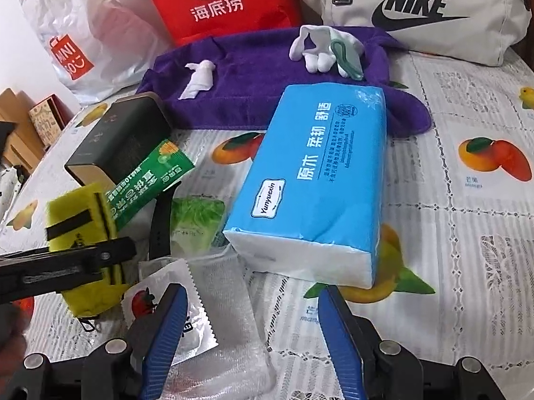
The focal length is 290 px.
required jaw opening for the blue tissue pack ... 87 millimetres
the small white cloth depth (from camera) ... 386 millimetres
